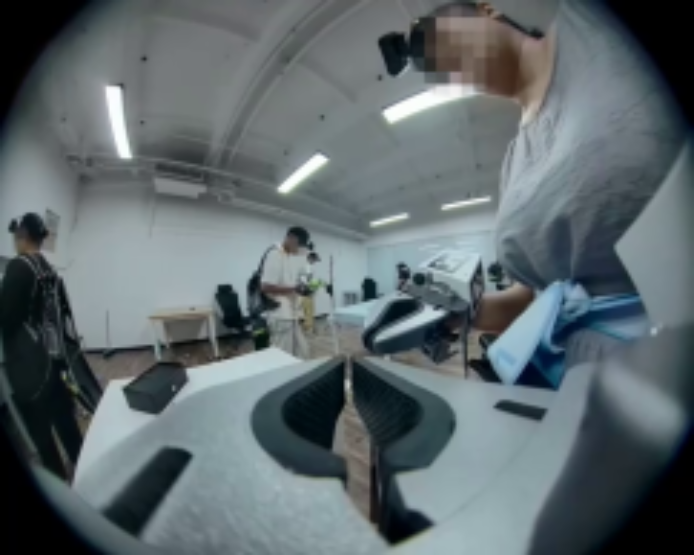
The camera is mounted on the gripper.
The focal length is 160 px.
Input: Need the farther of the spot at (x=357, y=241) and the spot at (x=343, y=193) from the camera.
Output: The spot at (x=357, y=241).
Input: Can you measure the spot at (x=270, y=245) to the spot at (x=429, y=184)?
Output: 4.34 m.
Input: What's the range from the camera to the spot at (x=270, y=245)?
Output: 3.60 m.
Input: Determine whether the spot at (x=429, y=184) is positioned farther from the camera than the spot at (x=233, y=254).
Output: Yep.
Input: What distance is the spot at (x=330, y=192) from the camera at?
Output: 4.14 m.
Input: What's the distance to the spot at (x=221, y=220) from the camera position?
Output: 2.78 m.
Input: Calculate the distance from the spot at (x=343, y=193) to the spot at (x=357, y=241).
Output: 2.00 m.
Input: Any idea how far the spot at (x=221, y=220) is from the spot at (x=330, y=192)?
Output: 2.74 m.
